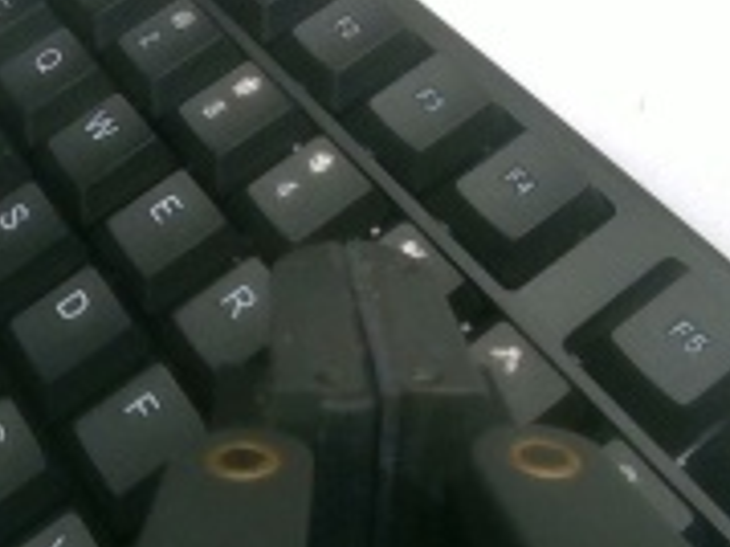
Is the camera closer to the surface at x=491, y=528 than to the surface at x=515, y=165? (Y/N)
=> Y.
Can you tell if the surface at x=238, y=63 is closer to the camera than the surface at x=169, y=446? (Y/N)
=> N.
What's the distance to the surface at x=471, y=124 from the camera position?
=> 129 millimetres from the camera.
